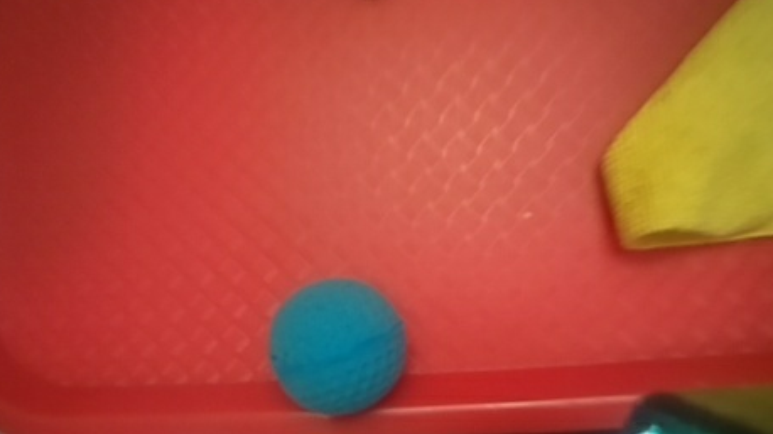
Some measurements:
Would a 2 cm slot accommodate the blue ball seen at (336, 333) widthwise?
no

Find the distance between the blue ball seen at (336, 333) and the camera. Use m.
It's 0.151 m away.

